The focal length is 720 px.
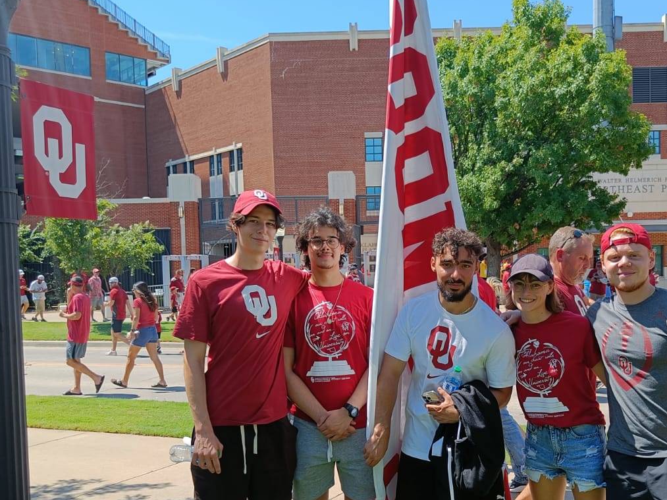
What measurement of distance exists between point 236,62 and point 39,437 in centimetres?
4001

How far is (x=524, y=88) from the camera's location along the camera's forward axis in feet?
55.8

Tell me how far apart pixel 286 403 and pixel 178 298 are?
2112cm

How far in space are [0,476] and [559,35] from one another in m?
18.0

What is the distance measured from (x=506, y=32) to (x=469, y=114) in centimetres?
273

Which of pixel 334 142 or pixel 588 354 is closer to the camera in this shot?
pixel 588 354

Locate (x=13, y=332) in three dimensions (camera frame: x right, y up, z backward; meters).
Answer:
(-1.72, -0.45, -4.07)

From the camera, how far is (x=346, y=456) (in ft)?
11.8

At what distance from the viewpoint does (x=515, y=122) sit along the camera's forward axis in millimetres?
17623

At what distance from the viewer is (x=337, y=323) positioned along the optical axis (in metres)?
3.63

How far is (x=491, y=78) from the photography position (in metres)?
18.3

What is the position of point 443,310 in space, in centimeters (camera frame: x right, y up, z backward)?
(51, -28, -332)

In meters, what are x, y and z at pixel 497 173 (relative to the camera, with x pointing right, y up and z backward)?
(3.86, 1.80, -16.84)

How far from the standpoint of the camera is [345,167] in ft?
141

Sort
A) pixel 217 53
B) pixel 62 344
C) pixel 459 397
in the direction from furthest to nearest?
pixel 217 53 → pixel 62 344 → pixel 459 397

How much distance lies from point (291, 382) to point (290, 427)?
0.22m

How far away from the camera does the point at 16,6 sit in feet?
14.5

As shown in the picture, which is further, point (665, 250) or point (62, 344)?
point (665, 250)

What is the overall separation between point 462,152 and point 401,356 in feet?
51.9

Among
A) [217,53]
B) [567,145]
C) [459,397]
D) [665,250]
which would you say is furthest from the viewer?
[217,53]

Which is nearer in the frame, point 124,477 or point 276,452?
point 276,452

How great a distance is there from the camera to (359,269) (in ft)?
104

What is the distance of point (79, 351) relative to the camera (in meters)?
11.6
